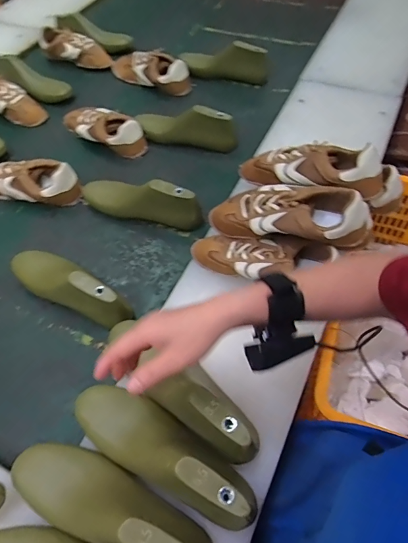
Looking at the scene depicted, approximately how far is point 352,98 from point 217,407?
0.804 meters

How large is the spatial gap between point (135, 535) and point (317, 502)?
238mm

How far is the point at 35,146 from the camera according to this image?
3.429ft

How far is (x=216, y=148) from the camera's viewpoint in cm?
89.9

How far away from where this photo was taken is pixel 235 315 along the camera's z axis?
1.175 ft

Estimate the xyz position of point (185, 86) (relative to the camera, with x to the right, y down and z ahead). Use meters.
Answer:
(-0.049, -0.497, 1.038)

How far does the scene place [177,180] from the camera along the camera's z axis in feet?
3.056

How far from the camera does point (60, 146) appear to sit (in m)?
1.056

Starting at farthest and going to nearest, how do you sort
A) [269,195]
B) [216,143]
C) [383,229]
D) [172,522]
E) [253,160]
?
[383,229], [216,143], [253,160], [269,195], [172,522]

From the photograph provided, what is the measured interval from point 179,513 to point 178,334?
9.71 inches

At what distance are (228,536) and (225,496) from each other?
0.271 ft

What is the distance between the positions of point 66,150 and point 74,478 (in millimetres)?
864

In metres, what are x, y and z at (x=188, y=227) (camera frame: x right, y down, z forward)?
(-0.031, -0.090, 0.783)

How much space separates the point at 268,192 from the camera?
61.8 centimetres

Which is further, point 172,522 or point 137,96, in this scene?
point 137,96

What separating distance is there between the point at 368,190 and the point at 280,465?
0.449 metres

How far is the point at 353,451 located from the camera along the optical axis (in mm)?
488

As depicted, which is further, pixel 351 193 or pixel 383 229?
pixel 383 229

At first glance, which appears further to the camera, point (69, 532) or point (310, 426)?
point (310, 426)

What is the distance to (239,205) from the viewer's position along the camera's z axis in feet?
2.103

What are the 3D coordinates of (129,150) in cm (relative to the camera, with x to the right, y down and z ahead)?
(-18.1, -29.3, 94.1)

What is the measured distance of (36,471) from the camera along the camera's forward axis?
18.50 inches

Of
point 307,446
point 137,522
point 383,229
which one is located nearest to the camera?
point 137,522
